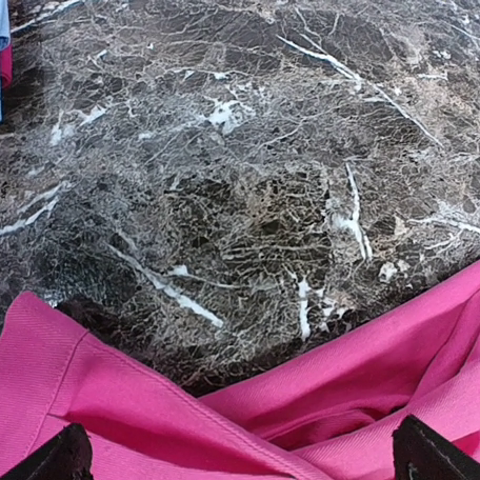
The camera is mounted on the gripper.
### Which half of the frame is the better place to drop a tool that must not touch the part of the pink cloth at pixel (477, 357), right or left?
left

### A hand reaching in from which edge of the photo is more likely to knock the pink cloth at pixel (477, 357), left or right?
right

